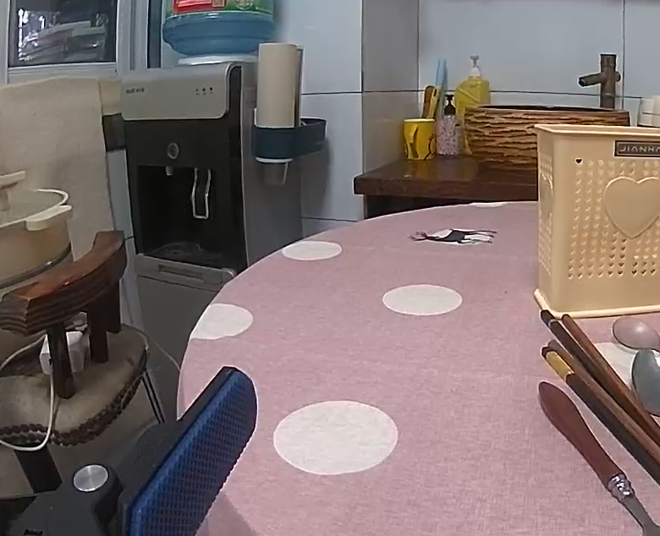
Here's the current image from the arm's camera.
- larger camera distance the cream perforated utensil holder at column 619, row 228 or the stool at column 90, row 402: The stool
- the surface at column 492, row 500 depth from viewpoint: 22cm
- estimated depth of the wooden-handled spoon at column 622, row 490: 20cm
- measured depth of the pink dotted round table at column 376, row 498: 23cm
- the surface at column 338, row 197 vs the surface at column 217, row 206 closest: The surface at column 217, row 206
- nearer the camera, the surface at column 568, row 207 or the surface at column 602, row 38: The surface at column 568, row 207
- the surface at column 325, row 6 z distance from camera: 108cm
